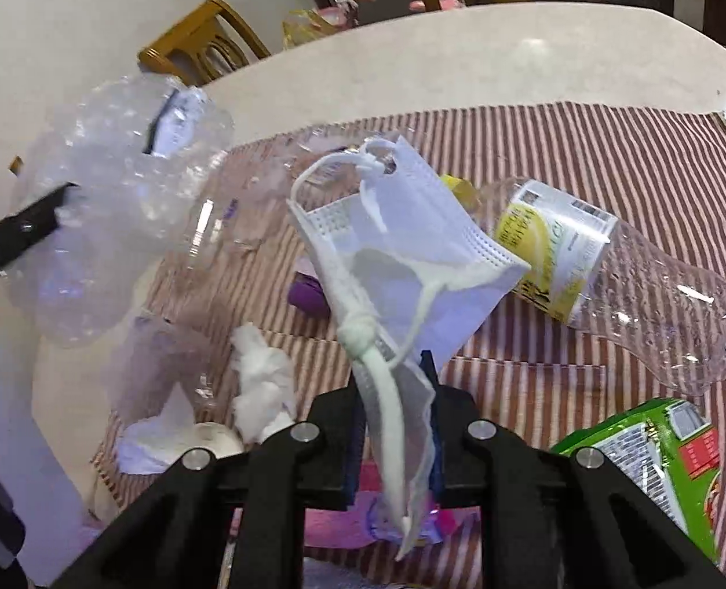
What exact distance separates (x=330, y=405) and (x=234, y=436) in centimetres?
17.9

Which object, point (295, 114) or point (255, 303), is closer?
point (255, 303)

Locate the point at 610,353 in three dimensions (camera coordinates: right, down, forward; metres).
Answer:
(0.140, 0.037, 0.165)

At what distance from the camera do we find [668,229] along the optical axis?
0.17 m

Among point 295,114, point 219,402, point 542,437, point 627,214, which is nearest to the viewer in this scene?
point 542,437

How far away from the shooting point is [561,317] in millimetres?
169

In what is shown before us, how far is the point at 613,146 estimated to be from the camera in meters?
0.22

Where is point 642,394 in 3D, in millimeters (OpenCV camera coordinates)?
(154, 60, 147)

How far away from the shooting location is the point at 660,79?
8.96 inches

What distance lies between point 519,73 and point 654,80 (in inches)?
6.42

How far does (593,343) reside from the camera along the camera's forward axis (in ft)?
0.56

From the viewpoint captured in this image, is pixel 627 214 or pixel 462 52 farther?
pixel 462 52

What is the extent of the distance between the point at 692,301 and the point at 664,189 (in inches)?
3.73

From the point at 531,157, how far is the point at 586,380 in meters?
0.18

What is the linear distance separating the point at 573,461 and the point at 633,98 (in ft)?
1.18

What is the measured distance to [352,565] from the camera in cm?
16.7

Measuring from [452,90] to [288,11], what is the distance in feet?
4.83

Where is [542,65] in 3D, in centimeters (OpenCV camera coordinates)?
(19.7, -25.6, 29.8)

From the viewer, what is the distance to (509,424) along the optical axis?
0.17 meters

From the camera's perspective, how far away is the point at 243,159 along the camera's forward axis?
0.41m

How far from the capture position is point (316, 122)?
387 mm

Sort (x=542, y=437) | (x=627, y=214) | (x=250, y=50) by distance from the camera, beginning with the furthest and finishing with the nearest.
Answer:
(x=250, y=50), (x=627, y=214), (x=542, y=437)

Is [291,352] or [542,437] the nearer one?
[542,437]
